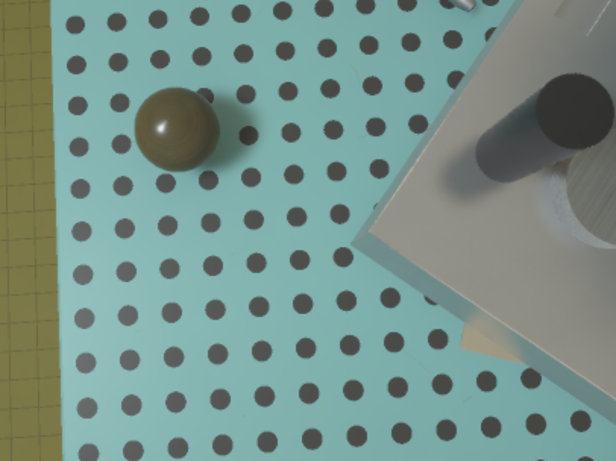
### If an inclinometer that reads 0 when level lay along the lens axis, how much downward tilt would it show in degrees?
85

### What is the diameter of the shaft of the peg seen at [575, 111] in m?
0.02

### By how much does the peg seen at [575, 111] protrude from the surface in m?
0.06

